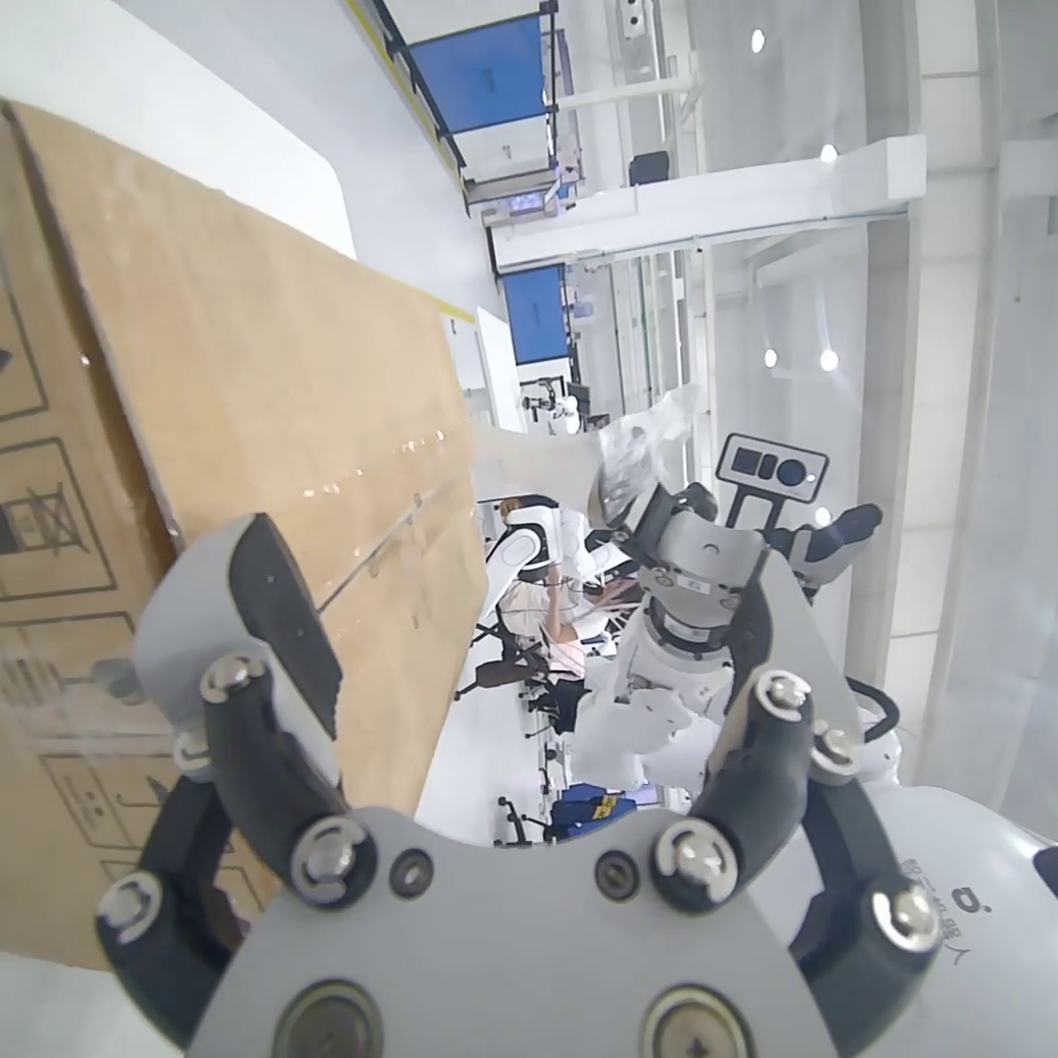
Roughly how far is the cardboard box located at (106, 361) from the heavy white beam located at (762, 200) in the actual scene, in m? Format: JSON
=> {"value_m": 5.65}
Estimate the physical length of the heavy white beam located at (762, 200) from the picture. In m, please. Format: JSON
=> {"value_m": 3.85}
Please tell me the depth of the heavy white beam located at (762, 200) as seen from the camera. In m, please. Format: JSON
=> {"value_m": 4.29}
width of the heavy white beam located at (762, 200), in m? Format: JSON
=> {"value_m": 0.58}
